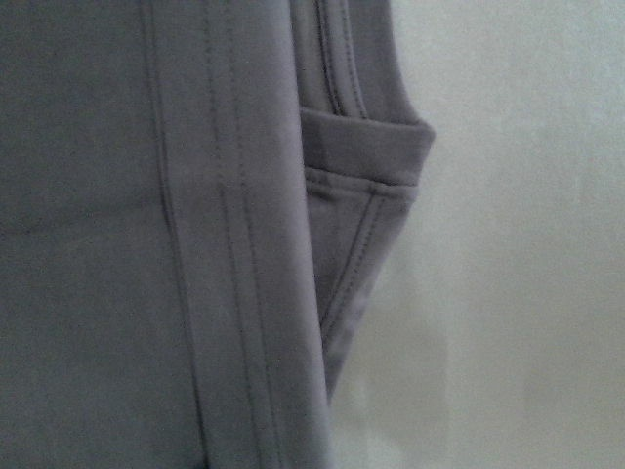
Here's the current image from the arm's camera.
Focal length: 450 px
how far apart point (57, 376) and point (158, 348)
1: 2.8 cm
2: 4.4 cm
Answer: 1
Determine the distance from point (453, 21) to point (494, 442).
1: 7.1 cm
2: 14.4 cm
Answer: 2
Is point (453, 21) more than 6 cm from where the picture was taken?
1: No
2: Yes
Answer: 2
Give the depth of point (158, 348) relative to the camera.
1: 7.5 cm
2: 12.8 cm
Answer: 2
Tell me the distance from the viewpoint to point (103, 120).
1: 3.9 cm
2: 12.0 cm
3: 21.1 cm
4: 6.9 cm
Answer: 2
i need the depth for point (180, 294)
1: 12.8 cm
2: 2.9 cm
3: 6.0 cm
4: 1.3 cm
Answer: 1
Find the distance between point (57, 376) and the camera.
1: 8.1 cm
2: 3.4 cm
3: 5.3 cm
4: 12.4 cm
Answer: 4
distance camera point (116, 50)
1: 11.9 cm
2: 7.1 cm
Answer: 1
